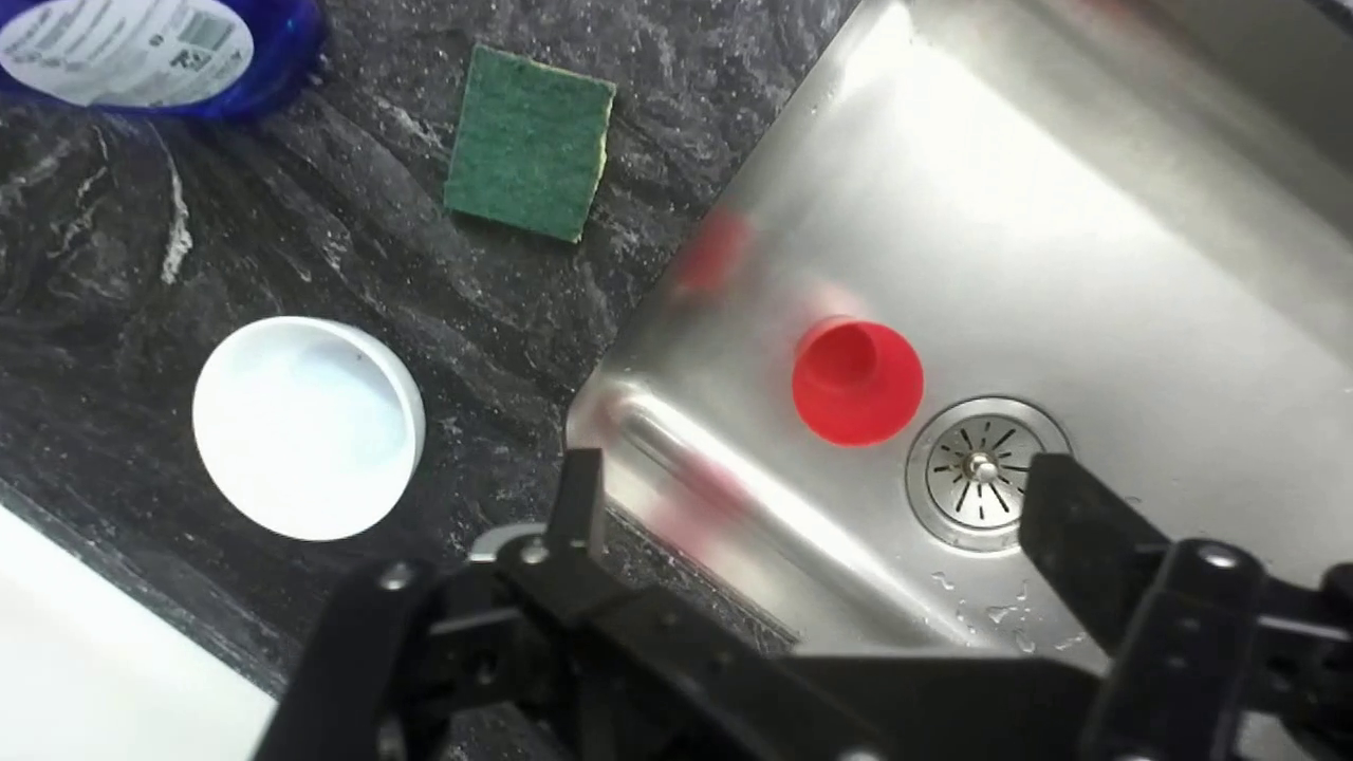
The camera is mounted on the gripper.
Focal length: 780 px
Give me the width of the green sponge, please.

about 7.3 centimeters

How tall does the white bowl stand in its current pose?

about 5.1 centimeters

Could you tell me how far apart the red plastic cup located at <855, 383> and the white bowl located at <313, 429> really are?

about 34.8 centimeters

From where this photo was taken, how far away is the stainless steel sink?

about 50.4 centimeters

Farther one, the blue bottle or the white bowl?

the white bowl

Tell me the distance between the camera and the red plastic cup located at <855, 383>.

about 54.4 centimeters

